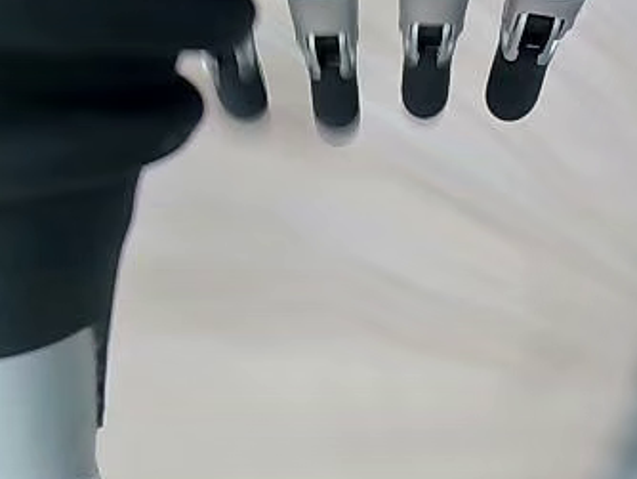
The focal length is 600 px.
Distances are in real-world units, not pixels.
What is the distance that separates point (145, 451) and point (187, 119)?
0.330m

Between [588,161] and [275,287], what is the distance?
284 mm

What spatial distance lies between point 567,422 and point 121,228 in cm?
59.9

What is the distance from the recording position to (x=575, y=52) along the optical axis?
440 millimetres

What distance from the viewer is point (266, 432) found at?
1.303 feet

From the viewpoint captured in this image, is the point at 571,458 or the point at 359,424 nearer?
the point at 359,424

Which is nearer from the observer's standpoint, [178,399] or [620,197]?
[178,399]

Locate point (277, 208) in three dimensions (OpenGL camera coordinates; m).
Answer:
(-0.025, 0.018, -0.359)

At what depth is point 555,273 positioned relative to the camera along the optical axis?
51.5cm

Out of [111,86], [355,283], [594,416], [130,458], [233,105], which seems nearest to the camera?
[111,86]

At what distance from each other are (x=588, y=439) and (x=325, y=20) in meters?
0.592

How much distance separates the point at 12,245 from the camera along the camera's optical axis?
64mm

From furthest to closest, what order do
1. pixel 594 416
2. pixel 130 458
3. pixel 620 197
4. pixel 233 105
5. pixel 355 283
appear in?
pixel 594 416, pixel 620 197, pixel 355 283, pixel 130 458, pixel 233 105

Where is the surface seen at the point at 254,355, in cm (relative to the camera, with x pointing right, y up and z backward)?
(-4.1, -7.3, -37.7)

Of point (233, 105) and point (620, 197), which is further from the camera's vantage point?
point (620, 197)

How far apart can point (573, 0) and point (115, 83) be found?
0.115 m

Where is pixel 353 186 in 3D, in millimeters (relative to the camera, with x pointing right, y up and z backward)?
(22, 34, -379)

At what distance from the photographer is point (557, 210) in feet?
1.612

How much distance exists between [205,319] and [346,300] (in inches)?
3.80

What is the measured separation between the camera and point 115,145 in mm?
64

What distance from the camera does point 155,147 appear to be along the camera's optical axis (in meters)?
0.069

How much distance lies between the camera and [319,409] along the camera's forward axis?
0.415 meters

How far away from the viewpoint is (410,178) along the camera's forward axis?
1.314ft
